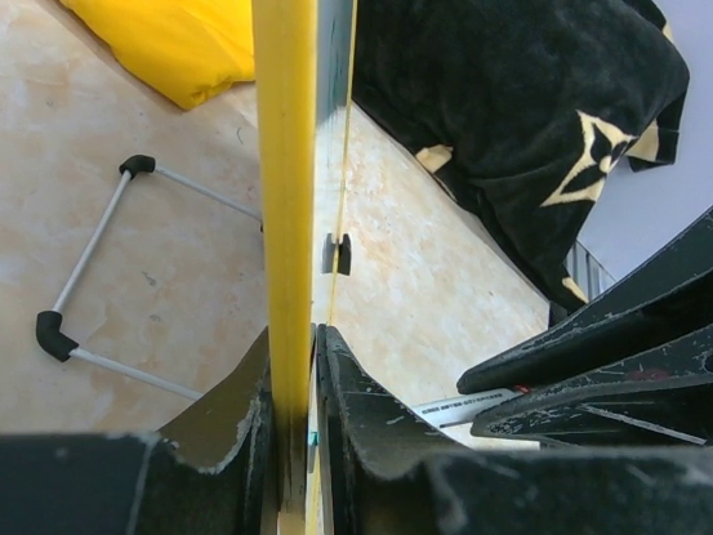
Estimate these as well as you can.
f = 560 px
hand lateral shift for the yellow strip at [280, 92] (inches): left: 0.1
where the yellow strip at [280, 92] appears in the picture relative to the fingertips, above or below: above
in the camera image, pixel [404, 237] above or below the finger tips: above
